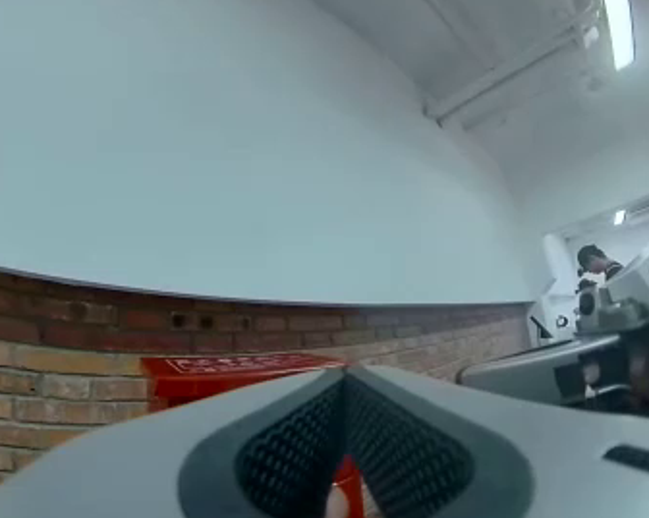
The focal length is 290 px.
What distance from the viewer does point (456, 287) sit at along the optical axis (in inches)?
58.92

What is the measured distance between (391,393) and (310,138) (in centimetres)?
105.9

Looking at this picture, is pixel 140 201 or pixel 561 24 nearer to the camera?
pixel 140 201

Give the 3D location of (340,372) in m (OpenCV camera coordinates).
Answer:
(0.006, 0.044, 0.112)

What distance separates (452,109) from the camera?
1867 millimetres

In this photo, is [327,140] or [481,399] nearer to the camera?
[481,399]

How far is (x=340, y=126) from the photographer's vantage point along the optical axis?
1167 millimetres

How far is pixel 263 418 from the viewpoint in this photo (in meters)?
0.080

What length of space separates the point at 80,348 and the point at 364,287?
0.849m

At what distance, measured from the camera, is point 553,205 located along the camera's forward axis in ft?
8.812

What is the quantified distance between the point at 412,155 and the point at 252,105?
100.2 centimetres

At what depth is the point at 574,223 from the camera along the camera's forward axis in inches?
100.82

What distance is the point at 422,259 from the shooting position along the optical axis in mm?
1326

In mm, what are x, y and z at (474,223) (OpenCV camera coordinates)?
(1068, -240, 1917)

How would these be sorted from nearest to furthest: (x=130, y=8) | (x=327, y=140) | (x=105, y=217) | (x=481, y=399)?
(x=481, y=399)
(x=105, y=217)
(x=130, y=8)
(x=327, y=140)

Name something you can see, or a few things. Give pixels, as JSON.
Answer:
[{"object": "box", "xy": [240, 381]}]

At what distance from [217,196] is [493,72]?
198.7 cm

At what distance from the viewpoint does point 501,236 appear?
2.317m
